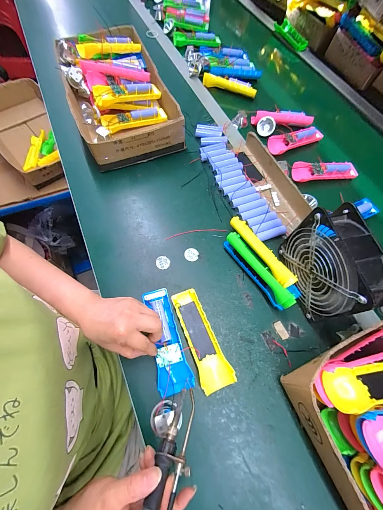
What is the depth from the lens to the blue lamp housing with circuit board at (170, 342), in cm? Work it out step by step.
Edge pixels: (147, 292), (178, 393)
Actual size across the line of sight ≈ 16.6 cm
Size in pixels = √((178 − 147)² + (393 − 292)²) = 106 px
Focal length ≈ 230 px
Distance from the camera = focal length × actual size ÷ size in pixels = 230 × 16.6 ÷ 106 = 36.0 cm
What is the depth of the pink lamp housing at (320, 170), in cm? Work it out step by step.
Edge pixels: (291, 172), (357, 172)
Actual size across the line of sight ≈ 15.9 cm
Size in pixels = 357 − 291 = 66 px
Distance from the camera = focal length × actual size ÷ size in pixels = 230 × 15.9 ÷ 66 = 55.4 cm
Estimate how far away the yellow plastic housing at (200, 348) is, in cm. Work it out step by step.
Edge pixels: (175, 294), (222, 388)
Actual size across the line of sight ≈ 17.0 cm
Size in pixels = √((222 − 175)² + (388 − 294)²) = 105 px
Distance from the camera = focal length × actual size ÷ size in pixels = 230 × 17.0 ÷ 105 = 37.2 cm
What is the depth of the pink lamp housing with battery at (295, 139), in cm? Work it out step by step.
Edge pixels: (267, 147), (322, 134)
Actual size across the line of sight ≈ 14.5 cm
Size in pixels = √((322 − 267)² + (147 − 134)²) = 57 px
Distance from the camera = focal length × actual size ÷ size in pixels = 230 × 14.5 ÷ 57 = 58.5 cm
